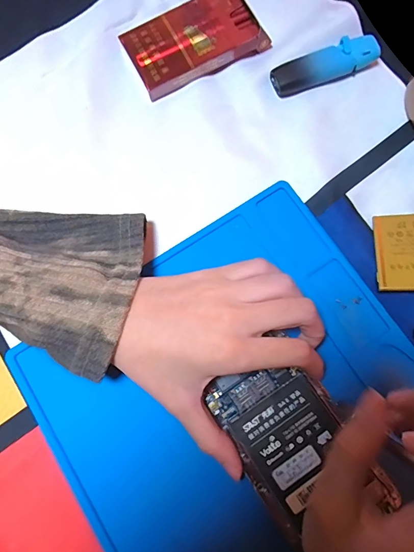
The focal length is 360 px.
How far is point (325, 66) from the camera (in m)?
0.268
